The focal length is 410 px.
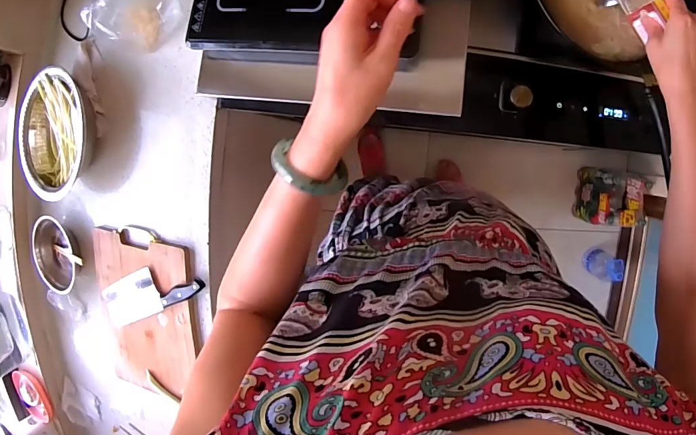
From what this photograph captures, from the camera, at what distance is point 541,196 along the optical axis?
1627 mm

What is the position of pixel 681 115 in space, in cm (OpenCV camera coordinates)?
(32.9, -9.3, 30.1)

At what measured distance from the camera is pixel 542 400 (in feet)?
0.639

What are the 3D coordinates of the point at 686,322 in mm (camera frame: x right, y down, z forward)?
(299, 116, 278)

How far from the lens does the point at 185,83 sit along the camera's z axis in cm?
70.5

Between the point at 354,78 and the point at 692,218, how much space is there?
0.357 meters

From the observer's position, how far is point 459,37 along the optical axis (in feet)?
1.783

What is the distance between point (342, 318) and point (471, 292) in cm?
11.1

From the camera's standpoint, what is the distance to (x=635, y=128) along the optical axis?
669mm

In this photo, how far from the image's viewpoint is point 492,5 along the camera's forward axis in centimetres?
62.7

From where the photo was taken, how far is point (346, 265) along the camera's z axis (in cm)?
37.5

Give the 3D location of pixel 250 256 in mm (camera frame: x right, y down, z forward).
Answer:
(-89, 36, 363)

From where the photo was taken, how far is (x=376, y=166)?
145.2 cm

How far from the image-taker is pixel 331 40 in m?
0.287

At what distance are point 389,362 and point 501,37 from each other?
61.3 centimetres
